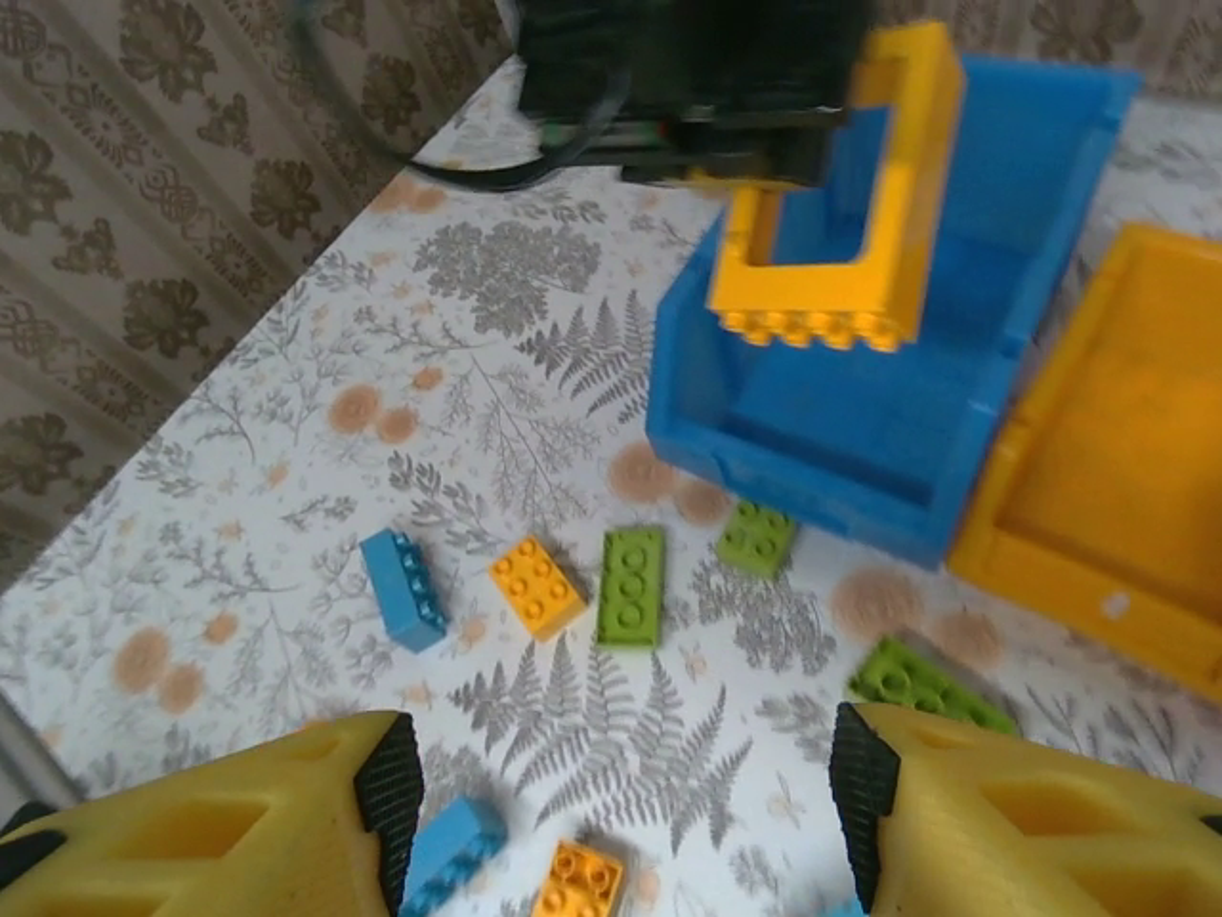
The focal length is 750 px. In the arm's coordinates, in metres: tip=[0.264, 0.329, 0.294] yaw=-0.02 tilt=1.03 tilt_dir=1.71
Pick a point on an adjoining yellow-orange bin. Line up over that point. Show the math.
Adjoining yellow-orange bin: at (1117, 459)
Spot straight below the gripper: (785, 873)
Offset right in the image ≈ 0.187 m
Offset up in the image ≈ 0.174 m
Image right, in the arm's axes = (cos(yaw), sin(yaw)) = (cos(-0.02), sin(-0.02)) = (1.000, -0.020)
Image up, in the arm's axes = (-sin(yaw), cos(yaw)) = (0.020, 1.000)
Move = offset right × image right + offset up × image up = 0.187 × (1.000, -0.020) + 0.174 × (0.020, 1.000) = (0.190, 0.170) m
Target = tip + move = (0.264, 0.329) + (0.190, 0.170) = (0.454, 0.499) m
Length of the move = √(0.190² + 0.170²) = 0.255 m
Lined up before the move (within 0.02 m)? 0.255 ≥ 0.02, so no
